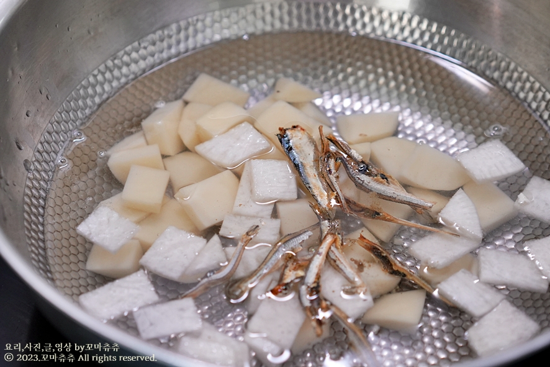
how long is the diced potato cube at (215, 92)
Answer: 1.1 inches
I'm wondering how far the diced potato cube at (215, 92) is from the diced white radish at (119, 296).
Answer: 4.3 inches
I'm trying to tell which is farther from the camera, the diced white radish at (119, 296) or the diced potato cube at (215, 92).
Answer: the diced potato cube
